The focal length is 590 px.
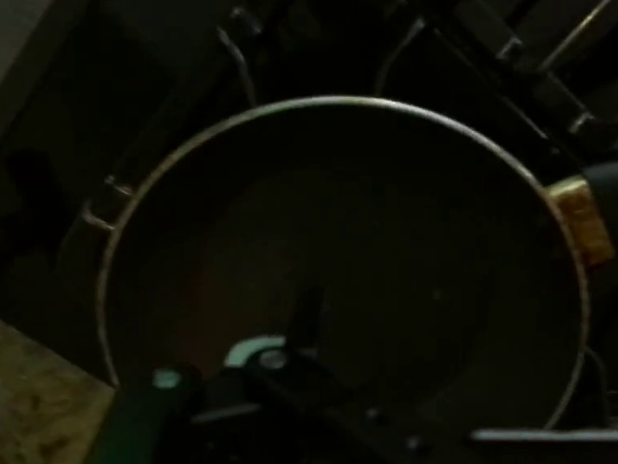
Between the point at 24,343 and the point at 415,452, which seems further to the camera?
the point at 24,343

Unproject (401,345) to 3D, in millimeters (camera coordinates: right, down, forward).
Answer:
(45, 56, 286)

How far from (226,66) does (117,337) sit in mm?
127

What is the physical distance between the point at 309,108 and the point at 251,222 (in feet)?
0.23

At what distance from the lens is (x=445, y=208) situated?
9.99 inches

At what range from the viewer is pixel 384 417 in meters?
0.09

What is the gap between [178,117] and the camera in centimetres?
28.6

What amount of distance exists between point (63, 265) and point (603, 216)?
0.26m

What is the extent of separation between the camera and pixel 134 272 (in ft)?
0.82

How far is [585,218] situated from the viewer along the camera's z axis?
0.719ft

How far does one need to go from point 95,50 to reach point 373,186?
149mm

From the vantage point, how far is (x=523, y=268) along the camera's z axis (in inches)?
9.70

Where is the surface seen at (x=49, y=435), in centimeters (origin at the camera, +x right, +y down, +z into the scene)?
(-16.7, 13.2, 40.4)

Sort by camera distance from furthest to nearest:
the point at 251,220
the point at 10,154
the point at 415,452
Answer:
1. the point at 10,154
2. the point at 251,220
3. the point at 415,452

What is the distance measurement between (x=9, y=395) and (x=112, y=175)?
0.18m

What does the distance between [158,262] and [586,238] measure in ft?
0.57

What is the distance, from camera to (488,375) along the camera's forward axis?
0.27 m

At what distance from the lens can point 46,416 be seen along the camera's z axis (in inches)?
15.69

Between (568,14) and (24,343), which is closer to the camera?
(568,14)

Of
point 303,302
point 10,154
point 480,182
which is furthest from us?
point 10,154

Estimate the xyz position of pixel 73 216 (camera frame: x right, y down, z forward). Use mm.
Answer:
(-123, -8, 330)

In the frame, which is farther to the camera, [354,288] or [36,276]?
[36,276]

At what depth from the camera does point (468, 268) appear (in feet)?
0.87
